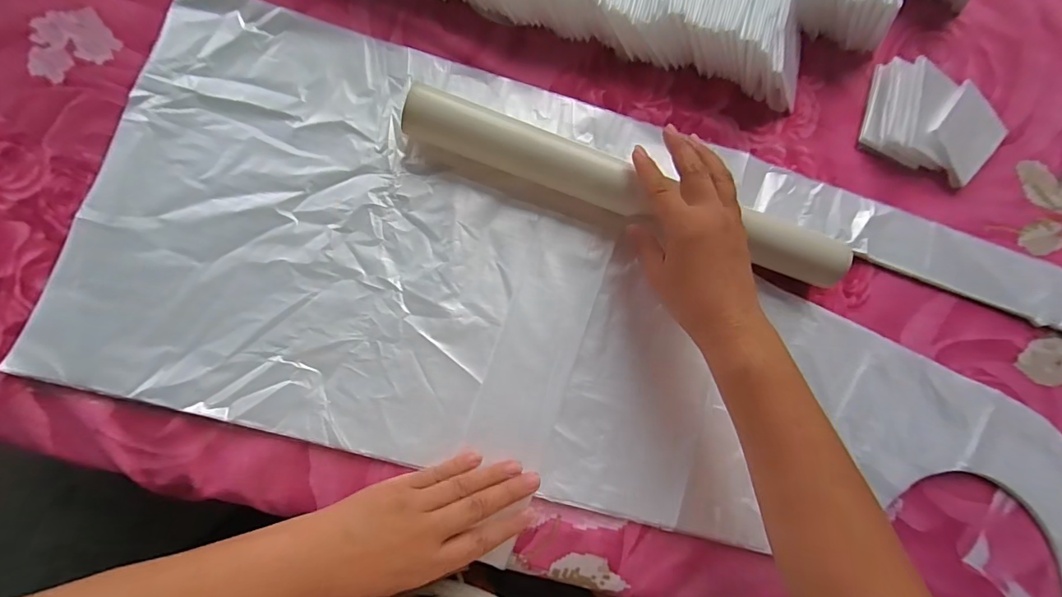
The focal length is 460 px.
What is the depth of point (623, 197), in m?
0.336
